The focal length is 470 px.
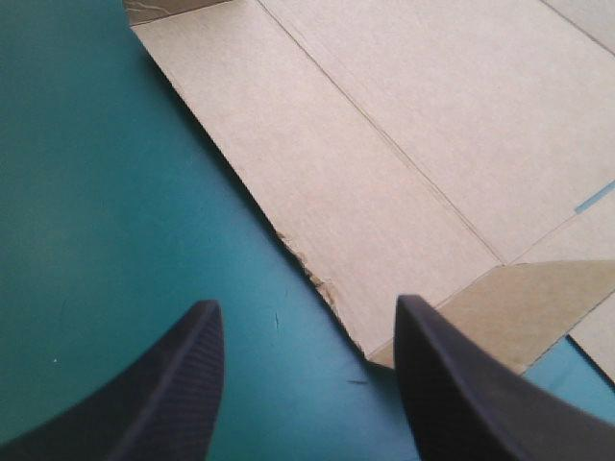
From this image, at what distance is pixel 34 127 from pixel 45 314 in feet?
0.43

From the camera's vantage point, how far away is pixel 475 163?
0.29 m

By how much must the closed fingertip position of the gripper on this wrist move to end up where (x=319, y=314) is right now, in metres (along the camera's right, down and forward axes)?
(0.007, 0.024, 0.126)

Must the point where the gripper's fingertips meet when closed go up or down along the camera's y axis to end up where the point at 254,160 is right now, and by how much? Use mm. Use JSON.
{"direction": "up", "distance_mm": 60}

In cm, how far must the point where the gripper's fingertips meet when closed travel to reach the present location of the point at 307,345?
12.4

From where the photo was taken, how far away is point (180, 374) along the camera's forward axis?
0.283 feet

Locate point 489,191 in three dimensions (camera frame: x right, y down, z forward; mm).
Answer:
(108, -9, 278)

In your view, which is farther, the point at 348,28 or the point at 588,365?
the point at 348,28

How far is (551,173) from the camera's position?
11.12 inches

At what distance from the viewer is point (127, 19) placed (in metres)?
0.36

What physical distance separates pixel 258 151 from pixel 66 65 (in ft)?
0.53

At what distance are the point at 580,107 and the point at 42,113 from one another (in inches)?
13.82

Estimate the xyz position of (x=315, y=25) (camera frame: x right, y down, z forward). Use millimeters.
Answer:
(9, -135, 353)

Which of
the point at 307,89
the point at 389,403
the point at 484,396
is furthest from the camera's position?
the point at 307,89

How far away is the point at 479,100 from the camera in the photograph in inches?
12.28

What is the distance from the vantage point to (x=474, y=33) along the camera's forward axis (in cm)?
34.3

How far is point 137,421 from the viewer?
69mm

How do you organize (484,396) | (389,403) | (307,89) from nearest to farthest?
(484,396)
(389,403)
(307,89)

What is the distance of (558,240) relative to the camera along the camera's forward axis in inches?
10.27

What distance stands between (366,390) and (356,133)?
15.4 centimetres

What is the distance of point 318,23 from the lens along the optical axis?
0.35m

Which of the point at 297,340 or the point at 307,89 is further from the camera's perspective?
the point at 307,89

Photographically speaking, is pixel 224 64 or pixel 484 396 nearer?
pixel 484 396

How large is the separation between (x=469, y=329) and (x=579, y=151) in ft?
0.52

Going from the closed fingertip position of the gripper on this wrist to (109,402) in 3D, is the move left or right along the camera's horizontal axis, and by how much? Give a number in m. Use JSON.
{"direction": "left", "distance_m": 0.032}

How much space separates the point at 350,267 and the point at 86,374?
0.469ft

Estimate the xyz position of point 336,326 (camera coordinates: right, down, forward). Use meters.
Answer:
(0.017, 0.061, 0.243)
